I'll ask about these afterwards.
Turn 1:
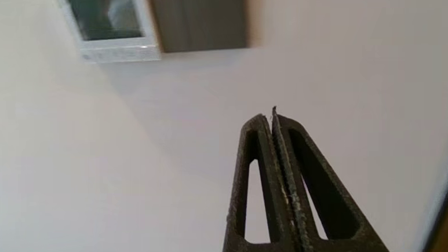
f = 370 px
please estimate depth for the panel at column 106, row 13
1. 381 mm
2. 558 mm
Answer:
1.
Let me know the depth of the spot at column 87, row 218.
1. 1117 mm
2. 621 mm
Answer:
2.
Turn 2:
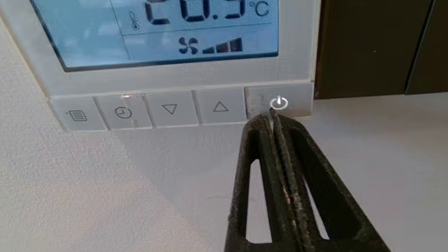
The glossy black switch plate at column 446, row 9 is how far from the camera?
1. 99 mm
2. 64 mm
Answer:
1.
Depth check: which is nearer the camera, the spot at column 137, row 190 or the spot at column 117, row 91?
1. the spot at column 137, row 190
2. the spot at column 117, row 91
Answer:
2.
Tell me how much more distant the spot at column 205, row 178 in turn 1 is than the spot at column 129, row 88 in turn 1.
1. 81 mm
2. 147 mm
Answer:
1.
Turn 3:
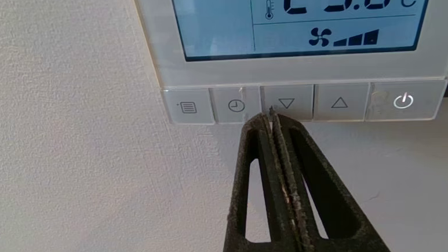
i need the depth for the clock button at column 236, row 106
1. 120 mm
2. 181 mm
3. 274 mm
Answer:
1.
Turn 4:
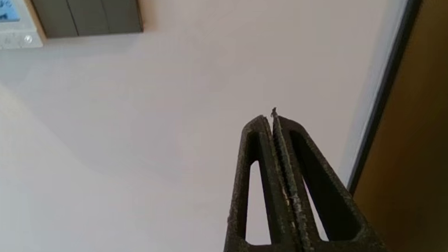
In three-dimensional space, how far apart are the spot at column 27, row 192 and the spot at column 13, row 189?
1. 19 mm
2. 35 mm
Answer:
1.
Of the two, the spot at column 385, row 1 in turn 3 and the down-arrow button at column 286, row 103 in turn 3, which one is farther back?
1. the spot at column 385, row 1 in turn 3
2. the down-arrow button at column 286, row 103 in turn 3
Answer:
2.
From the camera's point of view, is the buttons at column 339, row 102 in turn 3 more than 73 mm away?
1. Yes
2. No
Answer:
1.
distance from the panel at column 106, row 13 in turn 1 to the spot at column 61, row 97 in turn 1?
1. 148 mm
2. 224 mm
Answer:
1.
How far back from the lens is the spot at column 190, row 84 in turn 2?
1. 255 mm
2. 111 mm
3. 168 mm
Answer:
2.
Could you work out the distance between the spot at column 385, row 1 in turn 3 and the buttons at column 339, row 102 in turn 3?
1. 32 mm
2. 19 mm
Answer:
1.
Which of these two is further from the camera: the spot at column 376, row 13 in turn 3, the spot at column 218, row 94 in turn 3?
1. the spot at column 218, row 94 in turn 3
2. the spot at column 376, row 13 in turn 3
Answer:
1.
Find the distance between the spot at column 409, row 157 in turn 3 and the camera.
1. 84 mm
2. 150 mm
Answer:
2.
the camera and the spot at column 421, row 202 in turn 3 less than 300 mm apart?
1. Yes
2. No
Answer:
1.
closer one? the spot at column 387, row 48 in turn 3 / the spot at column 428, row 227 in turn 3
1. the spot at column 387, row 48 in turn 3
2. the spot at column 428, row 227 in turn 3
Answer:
1.
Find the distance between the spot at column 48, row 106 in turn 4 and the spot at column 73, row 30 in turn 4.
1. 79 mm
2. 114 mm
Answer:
2.
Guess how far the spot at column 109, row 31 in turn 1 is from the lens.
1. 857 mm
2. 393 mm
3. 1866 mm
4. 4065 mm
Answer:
2.
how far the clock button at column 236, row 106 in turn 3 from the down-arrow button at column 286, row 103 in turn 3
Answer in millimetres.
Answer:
16 mm.
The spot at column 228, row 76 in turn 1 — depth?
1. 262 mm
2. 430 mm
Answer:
2.
